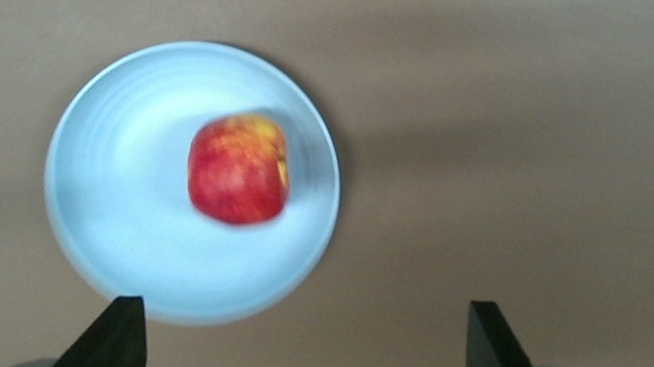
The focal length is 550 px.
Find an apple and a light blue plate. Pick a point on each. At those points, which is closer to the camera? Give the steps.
Apple: at (239, 184), depth ≈ 33.3 cm
Light blue plate: at (129, 226), depth ≈ 39.9 cm
Comparison: 33.3 < 39.9
Answer: apple
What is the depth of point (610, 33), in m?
0.411
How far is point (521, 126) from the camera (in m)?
0.419
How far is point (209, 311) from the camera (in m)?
0.402
